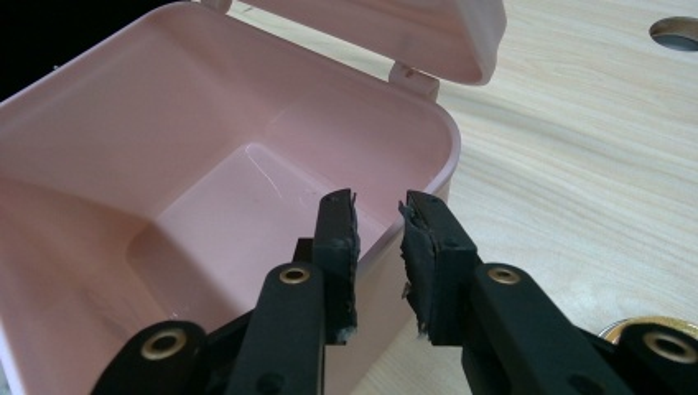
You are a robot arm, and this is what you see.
Please report the distance between the lens and the point at [598, 104].
Options: 87.9 cm | 49.5 cm | 156.2 cm | 27.9 cm
=> 27.9 cm
how far away is the point at [547, 318] from the camera in this shot
Options: 5.8 cm | 3.1 cm
=> 5.8 cm
Looking at this photo, would you say the point at [247, 306] is nearer to the camera than the point at [603, 114]?
Options: Yes | No
=> Yes
What distance separates the point at [180, 94] from the point at [603, 114]?
Options: 187.6 cm | 103.7 cm | 31.7 cm | 57.4 cm
=> 31.7 cm
Estimate the real-world distance between the point at [247, 306] and the point at [471, 23].
Options: 10.9 cm | 20.7 cm
=> 20.7 cm
Quick one: depth of the point at [76, 68]?
Options: 36.7 cm | 20.1 cm
=> 20.1 cm
Distance of the point at [471, 23] from the lens?
Options: 5.3 cm | 3.8 cm | 10.7 cm | 7.5 cm
=> 10.7 cm
i need the depth for the point at [180, 94]
Options: 25.5 cm | 38.4 cm | 87.3 cm | 57.9 cm
=> 25.5 cm
